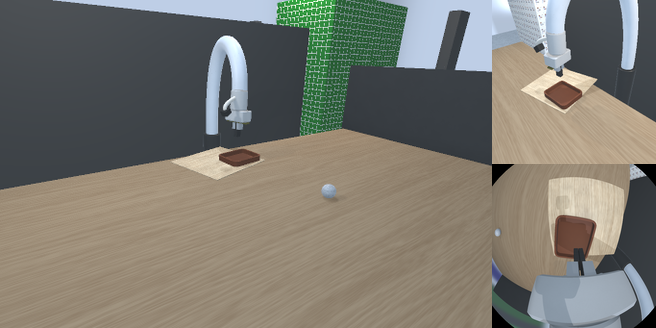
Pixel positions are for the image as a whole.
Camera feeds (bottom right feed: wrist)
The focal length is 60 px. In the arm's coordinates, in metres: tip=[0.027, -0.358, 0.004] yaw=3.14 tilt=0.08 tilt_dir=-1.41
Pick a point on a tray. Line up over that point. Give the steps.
Tray: at (573, 235)
Where the gripper would land: (575, 235)
Offset right in the picture ~ -0.008 m
Offset up in the picture ~ 0.001 m
Picture right, in the arm's axes = (cos(yaw), sin(yaw)) = (cos(3.14), sin(3.14)) = (-1.000, 0.002)
Picture up, in the arm's axes = (-sin(yaw), cos(yaw)) = (-0.002, -1.000)
Move = offset right * picture right + offset up * picture up = -0.008 * (-1.000, 0.002) + 0.001 * (-0.002, -1.000) = (0.008, -0.001) m
Goal = tip + move = (0.027, -0.358) + (0.008, -0.001) = (0.035, -0.359) m
Distance to move = sqrt(0.008**2 + (-0.001)**2) = 0.008 m
Lined up to begin with (within 0.02 m)? 0.008 < 0.02, so yes
